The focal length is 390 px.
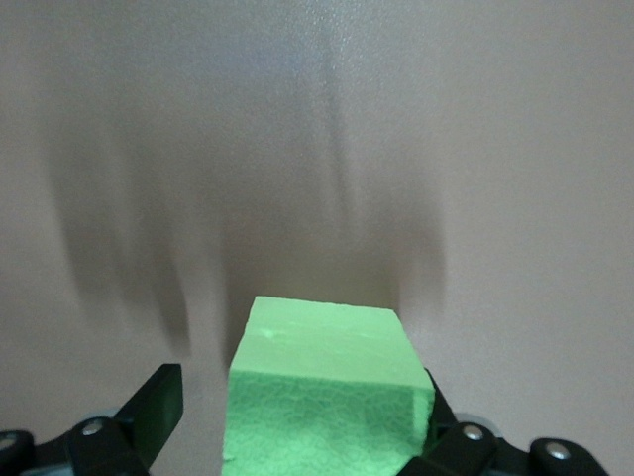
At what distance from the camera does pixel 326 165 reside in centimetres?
15.6

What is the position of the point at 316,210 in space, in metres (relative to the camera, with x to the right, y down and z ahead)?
(-0.002, -0.013, 0.160)

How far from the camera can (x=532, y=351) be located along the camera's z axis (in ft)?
0.569

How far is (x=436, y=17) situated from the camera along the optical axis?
0.484 feet

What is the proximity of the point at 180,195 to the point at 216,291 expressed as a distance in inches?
1.68

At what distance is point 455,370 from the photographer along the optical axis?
6.85 inches

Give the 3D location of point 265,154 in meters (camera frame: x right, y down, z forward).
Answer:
(-0.022, -0.036, 0.155)

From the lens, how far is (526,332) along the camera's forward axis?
0.563 ft

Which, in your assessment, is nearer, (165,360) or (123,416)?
(123,416)

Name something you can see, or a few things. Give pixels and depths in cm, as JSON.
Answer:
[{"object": "green block", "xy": [322, 391], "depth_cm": 11.1}]

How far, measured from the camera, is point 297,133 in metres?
0.154

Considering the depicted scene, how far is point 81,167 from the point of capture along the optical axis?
0.506 ft

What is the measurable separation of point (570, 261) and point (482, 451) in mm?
107

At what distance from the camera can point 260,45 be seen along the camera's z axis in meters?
0.148

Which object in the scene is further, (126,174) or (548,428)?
(548,428)

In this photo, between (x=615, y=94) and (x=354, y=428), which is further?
(x=615, y=94)

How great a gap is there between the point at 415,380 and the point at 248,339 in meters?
0.054

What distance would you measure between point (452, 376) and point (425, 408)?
0.070 m
